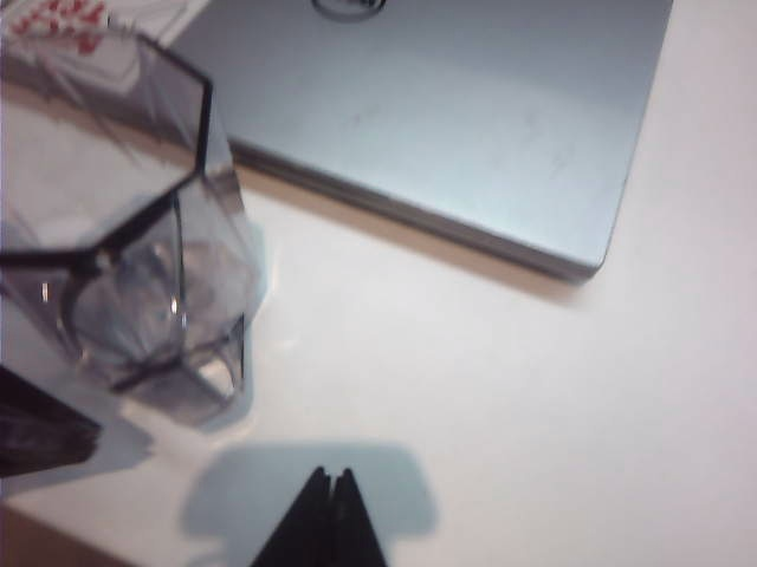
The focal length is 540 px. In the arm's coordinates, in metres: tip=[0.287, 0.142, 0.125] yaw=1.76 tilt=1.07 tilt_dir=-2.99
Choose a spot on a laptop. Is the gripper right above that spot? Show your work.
Laptop: pixel (473, 131)
Where the gripper would land: (342, 538)
Offset right in the picture ~ 0.050 m
Offset up in the picture ~ 0.167 m
Picture right, in the arm's axes = (cos(yaw), sin(yaw)) = (cos(1.76), sin(1.76)) = (-0.188, 0.982)
Picture up, in the arm's axes = (-sin(yaw), cos(yaw)) = (-0.982, -0.188)
Move = offset right * picture right + offset up * picture up = 0.050 * (-0.188, 0.982) + 0.167 * (-0.982, -0.188) = (-0.173, 0.018) m
Goal = tip + move = (0.287, 0.142) + (-0.173, 0.018) = (0.114, 0.160) m
Length of the move = sqrt((-0.173)**2 + 0.018**2) = 0.174 m
Lined up (within 0.02 m)? 0.174 >= 0.02, so no
